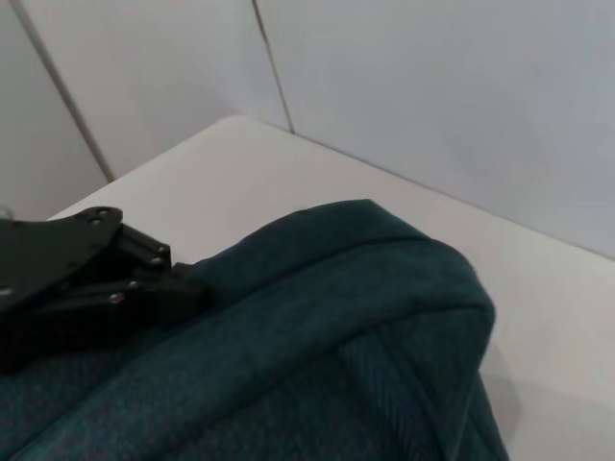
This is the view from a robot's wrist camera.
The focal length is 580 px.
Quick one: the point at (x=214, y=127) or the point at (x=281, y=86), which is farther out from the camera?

The point at (x=214, y=127).

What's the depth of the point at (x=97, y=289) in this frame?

20.6 cm.

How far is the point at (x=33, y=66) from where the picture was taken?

115.3 cm.

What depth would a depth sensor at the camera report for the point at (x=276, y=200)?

54.6 cm.

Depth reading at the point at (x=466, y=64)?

39.3 cm.

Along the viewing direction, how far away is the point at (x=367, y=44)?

45.0 cm.

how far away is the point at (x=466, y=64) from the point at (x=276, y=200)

22.2 cm.

